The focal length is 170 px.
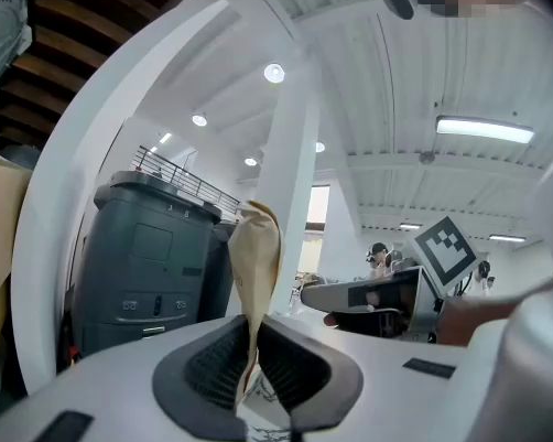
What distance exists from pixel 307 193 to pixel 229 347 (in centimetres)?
90.0

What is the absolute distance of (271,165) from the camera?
2.973 ft

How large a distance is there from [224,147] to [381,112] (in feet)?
19.336

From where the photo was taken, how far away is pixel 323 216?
6.227 metres

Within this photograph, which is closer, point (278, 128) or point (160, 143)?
point (278, 128)

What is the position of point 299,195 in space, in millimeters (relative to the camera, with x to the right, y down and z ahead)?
(112, -125, 825)

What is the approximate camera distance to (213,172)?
612.7 centimetres

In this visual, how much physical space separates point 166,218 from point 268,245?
626mm

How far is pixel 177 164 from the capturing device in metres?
5.204

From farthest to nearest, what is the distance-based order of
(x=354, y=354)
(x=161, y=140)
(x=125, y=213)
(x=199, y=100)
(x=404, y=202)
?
(x=161, y=140)
(x=199, y=100)
(x=404, y=202)
(x=125, y=213)
(x=354, y=354)

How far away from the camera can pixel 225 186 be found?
664.1cm

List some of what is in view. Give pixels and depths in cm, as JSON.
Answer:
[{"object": "packet", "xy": [257, 258], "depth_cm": 9.1}]

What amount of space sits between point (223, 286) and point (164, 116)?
577.1 cm

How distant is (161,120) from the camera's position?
401.1cm

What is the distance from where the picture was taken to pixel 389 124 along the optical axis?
1.685 m

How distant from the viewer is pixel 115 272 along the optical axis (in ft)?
1.268

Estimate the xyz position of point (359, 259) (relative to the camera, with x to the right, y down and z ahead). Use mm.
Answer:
(2711, 1206, 5132)

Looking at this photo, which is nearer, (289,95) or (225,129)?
(289,95)
